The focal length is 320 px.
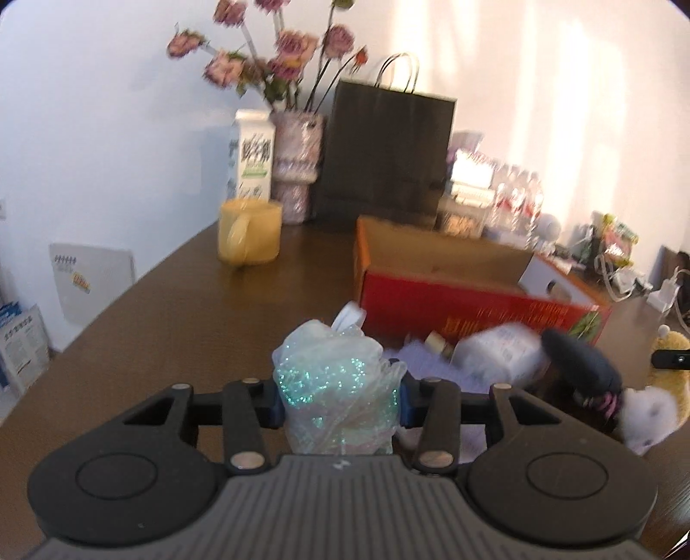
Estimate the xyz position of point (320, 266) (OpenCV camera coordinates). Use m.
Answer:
(-0.035, -0.032, 0.485)

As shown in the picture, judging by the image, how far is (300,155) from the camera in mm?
616

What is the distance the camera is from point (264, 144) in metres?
0.570

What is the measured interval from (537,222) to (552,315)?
1.865ft

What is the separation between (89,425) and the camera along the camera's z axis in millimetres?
162

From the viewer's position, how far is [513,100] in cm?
64.9

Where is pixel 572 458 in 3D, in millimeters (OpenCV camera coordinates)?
(49, 37, 49)

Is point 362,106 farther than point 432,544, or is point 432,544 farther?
point 362,106

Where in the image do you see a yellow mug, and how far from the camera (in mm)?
(250, 234), 430 mm

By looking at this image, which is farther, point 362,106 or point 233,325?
point 362,106

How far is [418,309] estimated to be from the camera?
0.305m

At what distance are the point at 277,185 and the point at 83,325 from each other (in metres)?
0.975

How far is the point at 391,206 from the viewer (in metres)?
0.664

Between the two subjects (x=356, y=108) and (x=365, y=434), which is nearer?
(x=365, y=434)

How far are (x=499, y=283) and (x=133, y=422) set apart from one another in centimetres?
57.3

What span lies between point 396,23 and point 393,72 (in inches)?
5.53

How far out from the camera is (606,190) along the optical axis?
2.403ft

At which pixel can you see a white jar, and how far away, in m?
(500, 353), 0.250 m

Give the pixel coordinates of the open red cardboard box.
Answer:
(466, 301)

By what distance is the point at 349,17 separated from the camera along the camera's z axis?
57.4cm

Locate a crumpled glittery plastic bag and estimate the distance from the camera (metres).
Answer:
(339, 392), 0.115 metres
